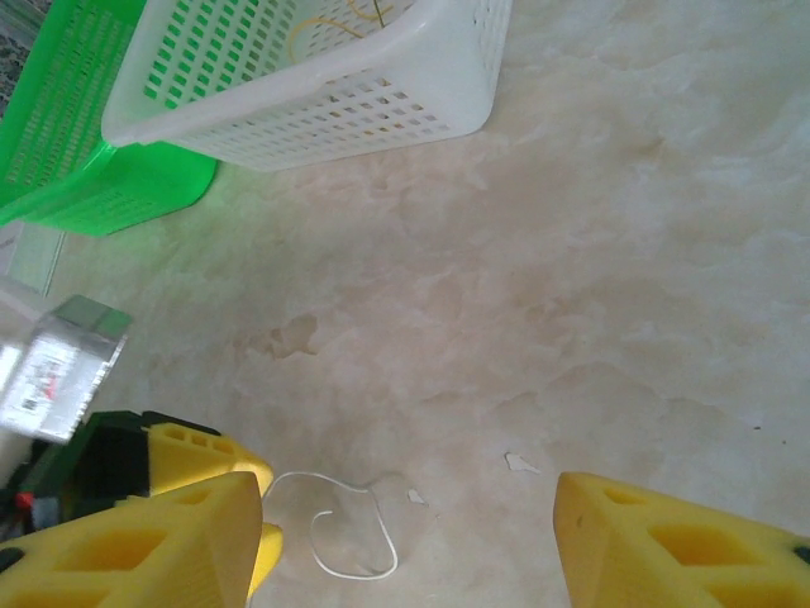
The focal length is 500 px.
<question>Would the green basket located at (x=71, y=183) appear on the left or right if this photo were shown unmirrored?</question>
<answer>left</answer>
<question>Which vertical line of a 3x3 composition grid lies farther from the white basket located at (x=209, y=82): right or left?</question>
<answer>right</answer>
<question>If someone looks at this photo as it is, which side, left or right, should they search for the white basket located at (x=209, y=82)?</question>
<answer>left</answer>
